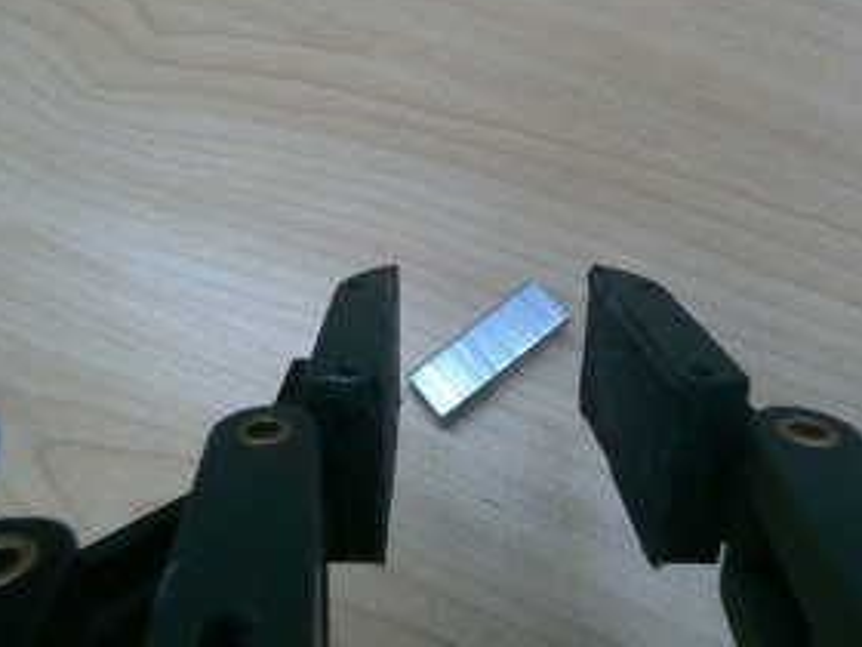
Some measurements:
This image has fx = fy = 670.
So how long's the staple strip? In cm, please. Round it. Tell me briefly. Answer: The real-world length of the staple strip comes to approximately 3 cm.
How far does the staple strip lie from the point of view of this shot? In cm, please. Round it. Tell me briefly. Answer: The staple strip appears at a camera distance of 14 cm.
